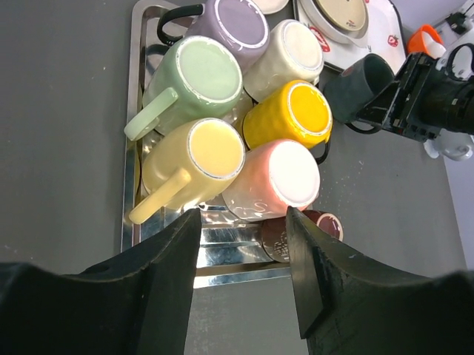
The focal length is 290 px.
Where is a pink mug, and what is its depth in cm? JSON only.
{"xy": [278, 177], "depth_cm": 29.4}
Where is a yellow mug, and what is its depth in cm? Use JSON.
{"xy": [191, 166], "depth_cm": 23.5}
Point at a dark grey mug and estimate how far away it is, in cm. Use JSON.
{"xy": [348, 92], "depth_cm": 45.9}
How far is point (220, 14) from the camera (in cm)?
30.4
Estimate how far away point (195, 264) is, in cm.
13.2
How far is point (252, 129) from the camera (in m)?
0.376
